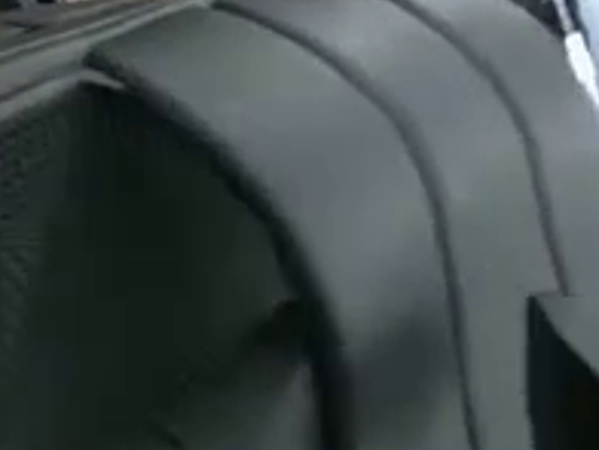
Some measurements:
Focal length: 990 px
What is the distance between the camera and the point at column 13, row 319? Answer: approximately 4.0 inches
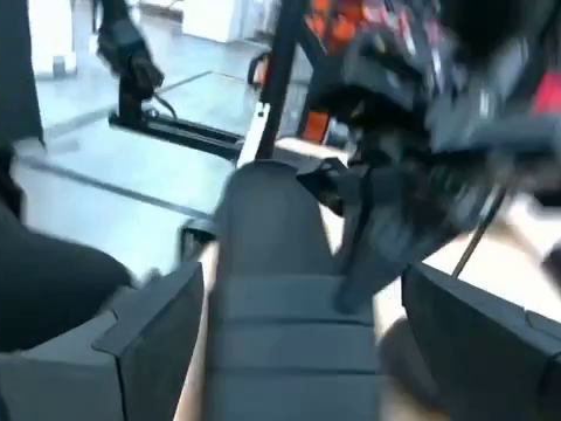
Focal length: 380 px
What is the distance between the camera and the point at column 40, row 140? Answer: approximately 74.0 inches
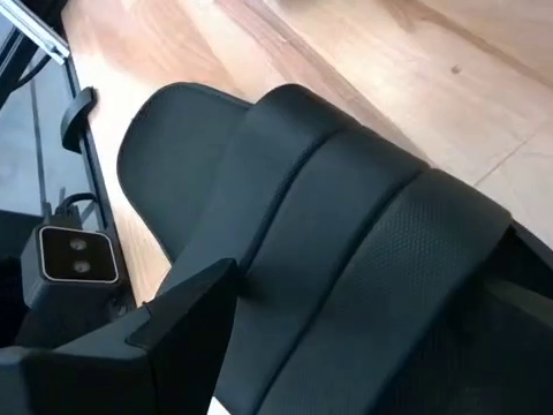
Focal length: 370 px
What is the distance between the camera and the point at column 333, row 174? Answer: approximately 4.1 inches
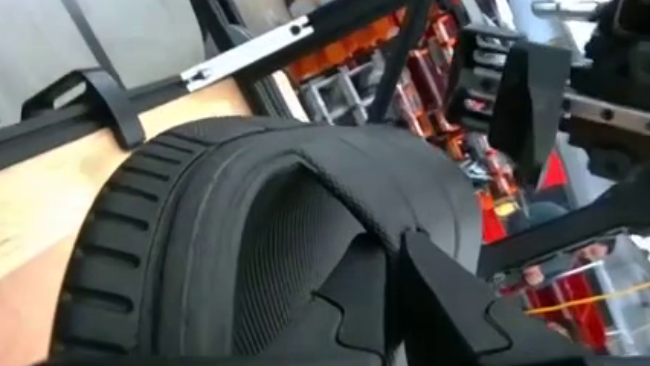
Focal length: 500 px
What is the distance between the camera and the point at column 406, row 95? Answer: approximately 79.3 inches
